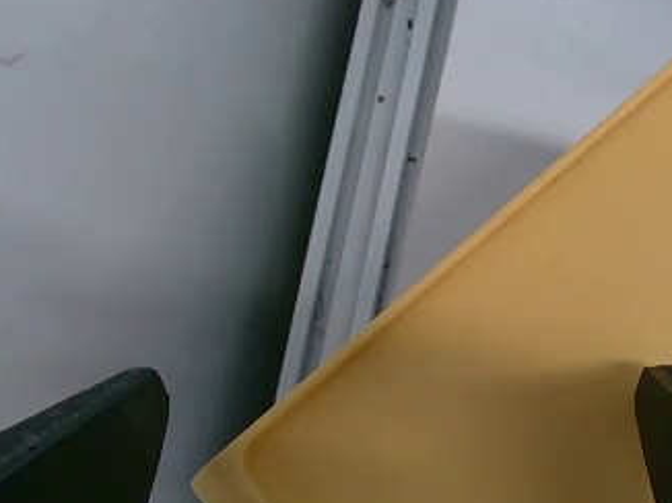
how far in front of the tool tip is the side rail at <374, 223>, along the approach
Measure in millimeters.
210 mm
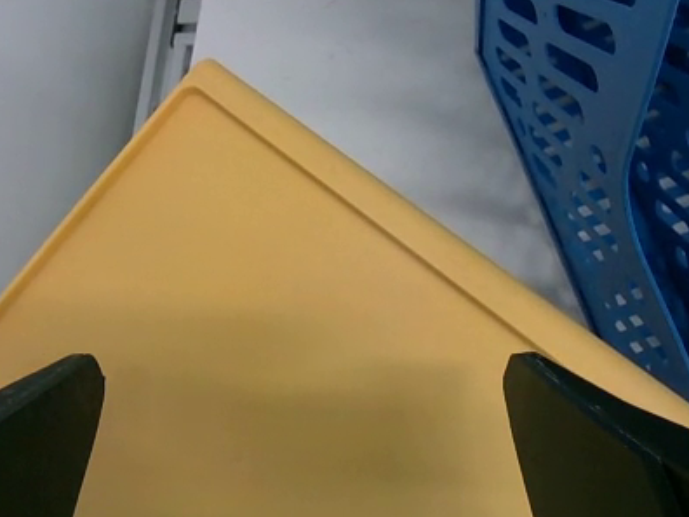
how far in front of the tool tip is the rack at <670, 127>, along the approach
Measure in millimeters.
168 mm
